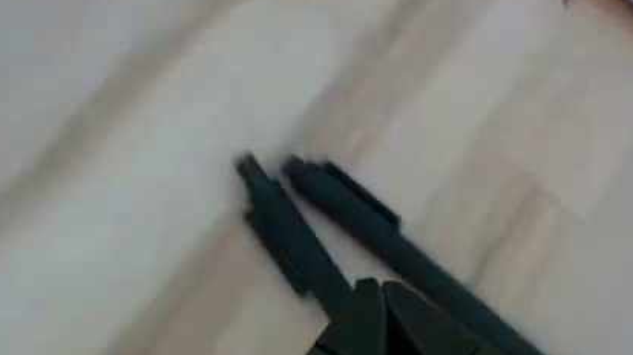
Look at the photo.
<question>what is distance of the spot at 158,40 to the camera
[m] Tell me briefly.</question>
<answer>The depth is 0.148m.</answer>
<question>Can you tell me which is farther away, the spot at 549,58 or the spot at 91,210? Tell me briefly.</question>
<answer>Probably the spot at 549,58.</answer>
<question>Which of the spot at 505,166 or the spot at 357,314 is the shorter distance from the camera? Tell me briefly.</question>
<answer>The closer one is the spot at 357,314.</answer>
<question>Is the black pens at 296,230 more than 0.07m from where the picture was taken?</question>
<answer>yes</answer>
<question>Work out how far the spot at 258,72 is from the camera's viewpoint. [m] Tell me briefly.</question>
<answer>About 0.151m.</answer>
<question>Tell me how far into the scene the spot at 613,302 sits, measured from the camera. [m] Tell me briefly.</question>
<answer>Roughly 0.154m from the viewpoint.</answer>
